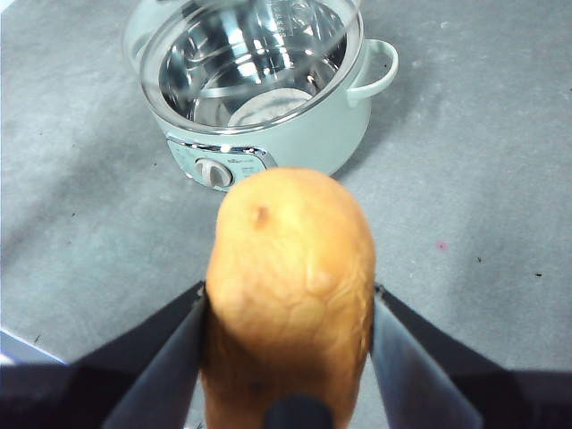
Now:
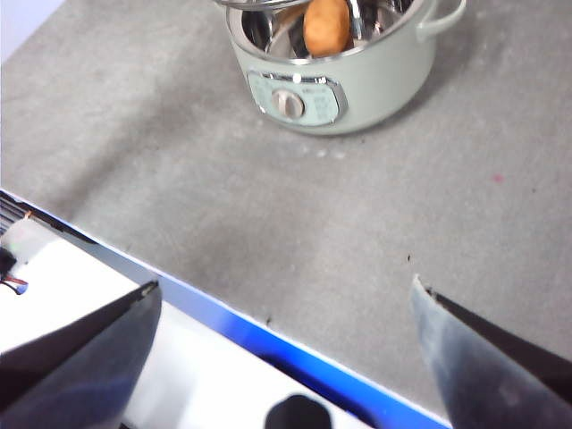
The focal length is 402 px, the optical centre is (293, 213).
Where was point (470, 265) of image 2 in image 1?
hidden
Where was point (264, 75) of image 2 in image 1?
[186, 144]
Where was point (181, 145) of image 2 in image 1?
[101, 210]
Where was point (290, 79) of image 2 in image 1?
[213, 148]
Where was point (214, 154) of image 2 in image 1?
[138, 220]
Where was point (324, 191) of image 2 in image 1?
hidden
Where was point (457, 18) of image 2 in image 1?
[389, 82]
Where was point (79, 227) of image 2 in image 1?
out of view
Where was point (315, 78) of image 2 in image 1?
[241, 148]
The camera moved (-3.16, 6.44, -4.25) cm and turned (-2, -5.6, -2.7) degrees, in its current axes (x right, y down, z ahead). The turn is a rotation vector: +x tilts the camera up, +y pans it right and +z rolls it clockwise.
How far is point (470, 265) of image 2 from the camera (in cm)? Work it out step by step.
Match in image 1: hidden, so can't triangulate
Depth ≈ 40.0 cm
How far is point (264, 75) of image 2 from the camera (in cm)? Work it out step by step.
Match in image 1: (186, 144)
Lens distortion: small
With the camera's turn undone = (186, 144) rotated by (2, 5.6, 2.7) degrees = (230, 127)
Disparity in y = 127 − 75 = 52 px
Pixels from centre = 127 − 213 = -86 px
Depth = (focal length × move down − pixels from centre × move ahead) ÷ disparity = (402 × 6.44 − (-86) × (-4.25)) ÷ 52 = (2588.88 − 365.5) ÷ 52 = 2223.38 ÷ 52 = 42.8 cm
